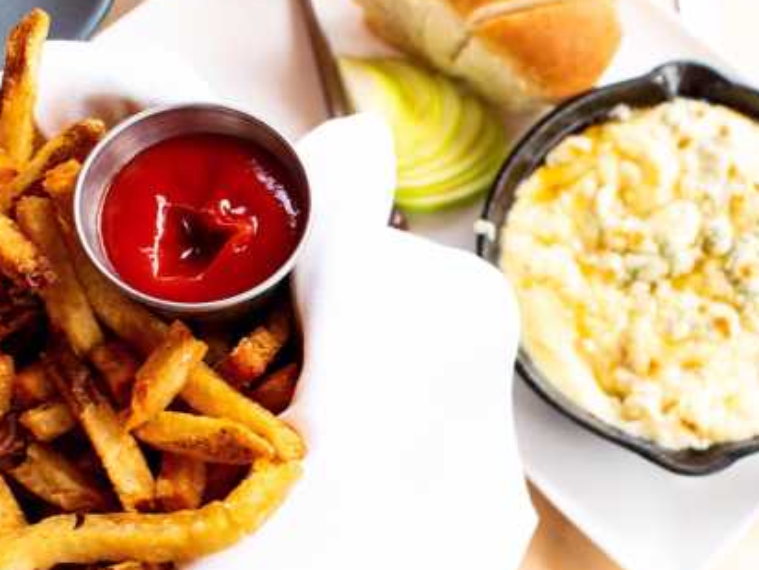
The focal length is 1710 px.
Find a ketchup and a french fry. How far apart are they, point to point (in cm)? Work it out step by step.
Ketchup: at (199, 218), depth ~ 53.3 cm
French fry: at (105, 535), depth ~ 48.3 cm
Gap in the image plane ~ 9.5 cm
Depth gap = 53.3 - 48.3 = 5.0 cm
Distance = sqrt(gap in the image plane**2 + depth gap**2) = sqrt(9.5**2 + 5.0**2) = 10.7 cm
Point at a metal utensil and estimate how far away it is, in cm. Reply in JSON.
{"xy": [325, 54], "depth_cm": 68.8}
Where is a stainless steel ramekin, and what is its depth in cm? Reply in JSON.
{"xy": [146, 139], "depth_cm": 54.1}
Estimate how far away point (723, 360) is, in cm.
63.4
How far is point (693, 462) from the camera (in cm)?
61.3
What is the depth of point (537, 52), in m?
0.661
